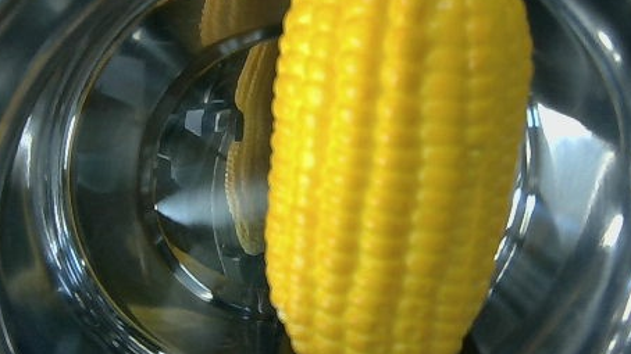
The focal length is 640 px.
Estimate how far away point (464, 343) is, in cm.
13.4
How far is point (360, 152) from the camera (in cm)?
11.8
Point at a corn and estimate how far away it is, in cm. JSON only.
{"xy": [403, 72], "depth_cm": 11.4}
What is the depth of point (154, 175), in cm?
26.6
